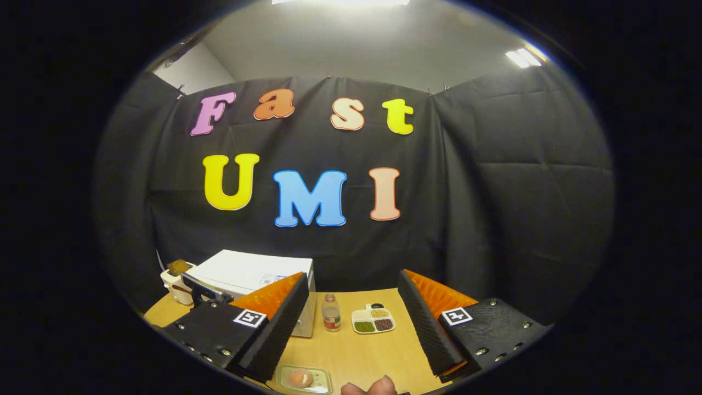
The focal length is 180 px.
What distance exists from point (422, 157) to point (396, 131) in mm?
221

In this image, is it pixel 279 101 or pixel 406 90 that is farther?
pixel 406 90

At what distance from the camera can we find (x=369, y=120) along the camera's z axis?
34.51 inches

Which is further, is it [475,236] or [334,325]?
[475,236]

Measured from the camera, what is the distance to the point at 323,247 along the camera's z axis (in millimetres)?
798

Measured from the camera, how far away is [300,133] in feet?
2.579

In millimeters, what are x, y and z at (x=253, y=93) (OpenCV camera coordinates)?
(-565, -699, 702)

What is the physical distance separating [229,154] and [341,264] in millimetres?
834

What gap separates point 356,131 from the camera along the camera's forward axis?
85.6 cm

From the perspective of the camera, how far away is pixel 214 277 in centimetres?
35.1

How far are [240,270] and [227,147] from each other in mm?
665

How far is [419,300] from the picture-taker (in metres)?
0.091

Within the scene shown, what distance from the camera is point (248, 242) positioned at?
71.9 cm

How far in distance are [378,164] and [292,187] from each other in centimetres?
44.6

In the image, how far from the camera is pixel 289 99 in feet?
2.511

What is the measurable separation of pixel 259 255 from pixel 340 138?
707mm

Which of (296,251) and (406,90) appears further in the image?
(406,90)

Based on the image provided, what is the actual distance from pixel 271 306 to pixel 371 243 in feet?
2.576

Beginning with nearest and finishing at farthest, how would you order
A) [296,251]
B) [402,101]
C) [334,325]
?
[334,325], [296,251], [402,101]

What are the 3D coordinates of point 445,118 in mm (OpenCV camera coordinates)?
(569, -578, 858)

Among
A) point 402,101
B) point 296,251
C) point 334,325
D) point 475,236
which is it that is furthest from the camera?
point 402,101

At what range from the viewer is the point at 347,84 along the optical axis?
86.0cm

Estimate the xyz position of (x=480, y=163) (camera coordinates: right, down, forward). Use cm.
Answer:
(59.4, -19.8, 64.3)
